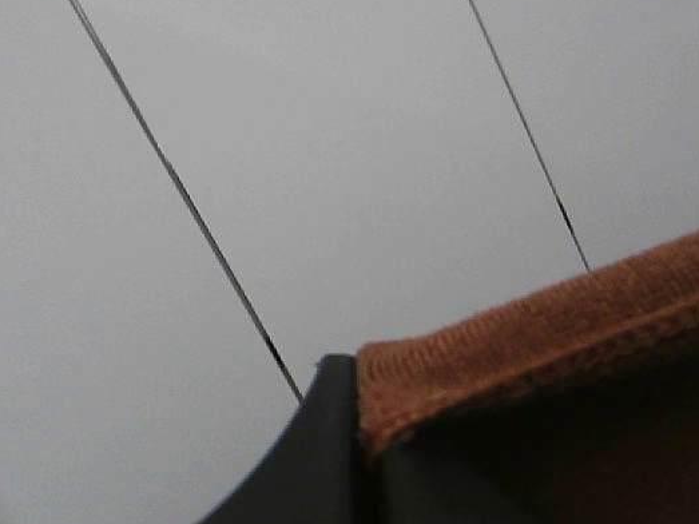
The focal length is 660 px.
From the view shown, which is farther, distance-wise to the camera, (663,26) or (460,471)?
(663,26)

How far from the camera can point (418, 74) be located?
791 millimetres

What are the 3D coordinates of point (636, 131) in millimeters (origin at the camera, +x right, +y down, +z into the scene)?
(373, -169, 849)

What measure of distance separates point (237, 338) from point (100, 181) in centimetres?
24.4

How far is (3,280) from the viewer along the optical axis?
29.76 inches

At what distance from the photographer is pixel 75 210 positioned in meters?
0.753

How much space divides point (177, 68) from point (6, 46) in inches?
6.91

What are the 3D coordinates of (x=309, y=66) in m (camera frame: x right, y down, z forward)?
(-0.047, -0.231, 0.767)

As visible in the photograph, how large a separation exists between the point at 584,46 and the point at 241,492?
856mm

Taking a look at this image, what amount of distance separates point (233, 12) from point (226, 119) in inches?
4.72

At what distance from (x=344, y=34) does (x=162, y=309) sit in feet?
1.284

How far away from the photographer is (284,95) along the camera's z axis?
2.526 ft

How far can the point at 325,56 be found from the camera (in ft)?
2.521

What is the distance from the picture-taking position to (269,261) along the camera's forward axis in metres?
0.808

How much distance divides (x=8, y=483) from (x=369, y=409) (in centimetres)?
85.5

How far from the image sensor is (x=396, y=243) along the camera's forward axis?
82.8cm

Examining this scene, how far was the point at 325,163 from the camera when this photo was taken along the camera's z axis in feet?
2.608

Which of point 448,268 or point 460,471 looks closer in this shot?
point 460,471

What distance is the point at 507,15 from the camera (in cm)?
79.4

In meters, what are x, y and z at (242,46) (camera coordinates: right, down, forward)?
(-0.123, -0.248, 0.750)
